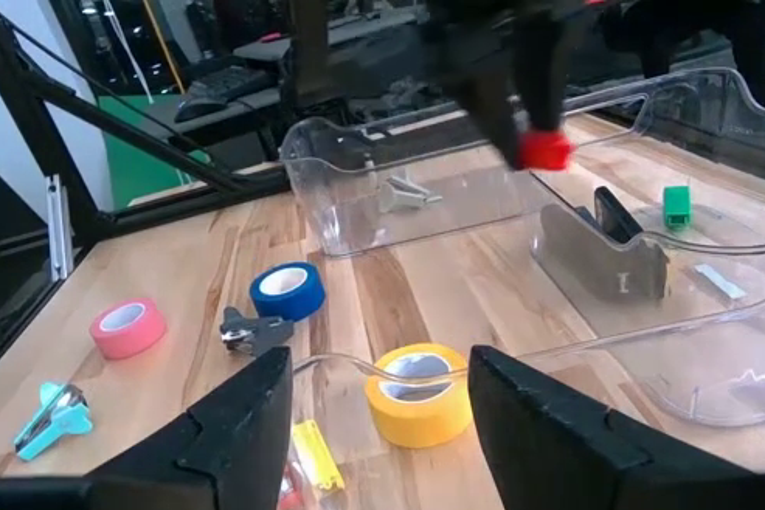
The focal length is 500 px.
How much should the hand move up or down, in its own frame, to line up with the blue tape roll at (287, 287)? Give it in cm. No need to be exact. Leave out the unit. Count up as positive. -10
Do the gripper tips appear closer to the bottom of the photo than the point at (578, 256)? yes
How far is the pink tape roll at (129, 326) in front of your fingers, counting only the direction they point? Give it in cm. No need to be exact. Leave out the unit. 29
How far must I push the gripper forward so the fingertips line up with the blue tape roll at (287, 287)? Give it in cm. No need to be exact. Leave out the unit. 32
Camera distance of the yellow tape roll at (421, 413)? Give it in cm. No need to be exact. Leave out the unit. 27
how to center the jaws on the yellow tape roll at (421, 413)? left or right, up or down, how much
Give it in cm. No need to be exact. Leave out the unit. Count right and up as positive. (3, -10)
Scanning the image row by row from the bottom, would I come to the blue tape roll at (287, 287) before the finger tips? no
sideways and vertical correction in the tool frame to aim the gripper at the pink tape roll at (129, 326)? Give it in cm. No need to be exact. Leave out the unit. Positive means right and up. (-19, -13)
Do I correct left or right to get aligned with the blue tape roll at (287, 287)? left
